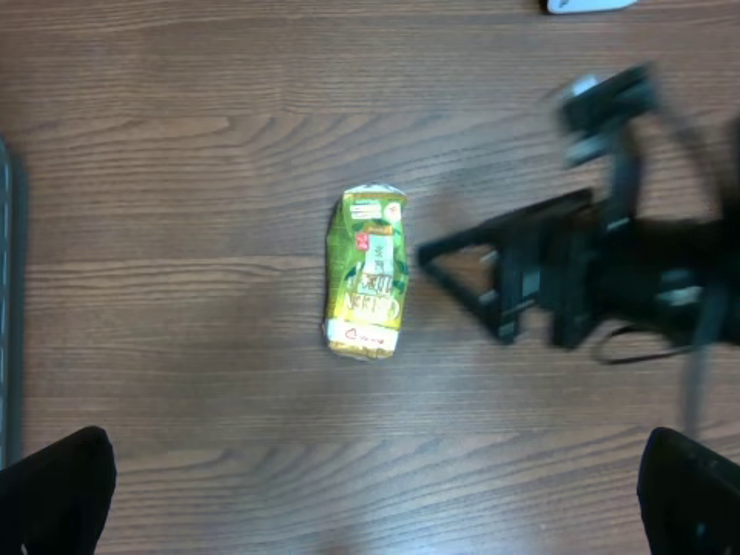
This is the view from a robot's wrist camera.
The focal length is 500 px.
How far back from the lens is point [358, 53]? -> Point [358, 53] appears at a camera distance of 0.444 m.
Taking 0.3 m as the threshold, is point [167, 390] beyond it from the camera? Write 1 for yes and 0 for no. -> 1
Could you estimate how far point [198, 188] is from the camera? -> In this image, the depth of point [198, 188] is roughly 0.431 m.
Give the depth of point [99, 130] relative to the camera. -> The estimated depth of point [99, 130] from the camera is 0.430 m.
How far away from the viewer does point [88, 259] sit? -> The distance between the lens and point [88, 259] is 0.424 m.
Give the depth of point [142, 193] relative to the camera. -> From where the picture was taken, point [142, 193] is about 0.429 m away.
